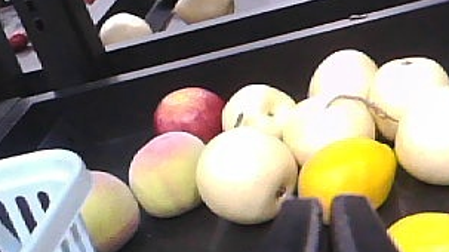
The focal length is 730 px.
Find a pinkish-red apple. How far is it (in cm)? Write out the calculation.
Position in the image: (163, 168)
Edge pixels: (163, 217), (168, 133)
Span in pixels = sqrt((168 - 163)**2 + (217 - 133)**2) = 84 px
Physical span ~ 7.9 cm
Depth = focal length * physical span / span in pixels = 730 * 7.9 / 84 = 68.7 cm
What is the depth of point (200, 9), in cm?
109.3
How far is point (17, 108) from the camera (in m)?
0.867
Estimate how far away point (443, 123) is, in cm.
58.0
